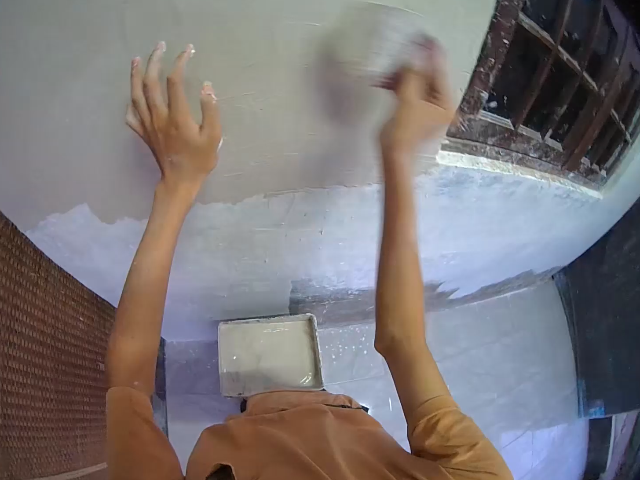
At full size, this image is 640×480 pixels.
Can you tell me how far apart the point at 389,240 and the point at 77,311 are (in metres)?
1.067

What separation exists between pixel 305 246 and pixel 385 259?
1.105 feet

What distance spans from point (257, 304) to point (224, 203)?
1.828 feet

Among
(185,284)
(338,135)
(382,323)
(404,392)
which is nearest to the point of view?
(404,392)

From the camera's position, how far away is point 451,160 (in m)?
0.454

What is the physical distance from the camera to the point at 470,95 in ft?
1.189

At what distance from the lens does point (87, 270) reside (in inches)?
19.12

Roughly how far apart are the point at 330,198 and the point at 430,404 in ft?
1.239

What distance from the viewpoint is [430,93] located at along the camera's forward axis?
23.3 centimetres

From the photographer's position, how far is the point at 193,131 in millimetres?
231

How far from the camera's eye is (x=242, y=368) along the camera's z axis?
0.852 meters

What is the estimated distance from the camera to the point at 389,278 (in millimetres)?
320

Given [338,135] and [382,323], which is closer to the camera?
[382,323]

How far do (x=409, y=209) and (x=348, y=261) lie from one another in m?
0.475

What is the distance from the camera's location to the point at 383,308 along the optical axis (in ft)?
1.089

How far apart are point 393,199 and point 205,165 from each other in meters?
0.205

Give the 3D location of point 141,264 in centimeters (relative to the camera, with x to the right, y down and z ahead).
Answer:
(-18.2, 2.3, 23.3)

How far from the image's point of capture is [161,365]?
1185 millimetres

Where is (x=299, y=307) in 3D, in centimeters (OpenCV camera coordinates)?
(-8.1, 27.9, 108.4)

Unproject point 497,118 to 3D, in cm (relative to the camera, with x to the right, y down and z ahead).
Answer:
(36.2, -24.2, 41.5)

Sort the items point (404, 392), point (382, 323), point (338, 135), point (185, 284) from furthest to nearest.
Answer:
point (185, 284) > point (338, 135) > point (382, 323) > point (404, 392)

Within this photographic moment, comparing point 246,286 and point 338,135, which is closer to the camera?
point 338,135

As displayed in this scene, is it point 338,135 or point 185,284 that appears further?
point 185,284
